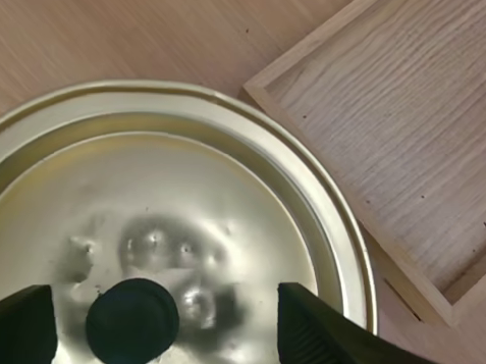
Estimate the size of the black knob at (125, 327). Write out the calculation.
Actual span: about 3.0 cm
Endpoints: (91, 349), (172, 298)
Apparent span = sqrt((172 - 91)^2 + (349 - 298)^2) = 96 px
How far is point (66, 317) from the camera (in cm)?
13.6
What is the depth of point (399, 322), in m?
0.216
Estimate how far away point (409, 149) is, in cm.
22.2
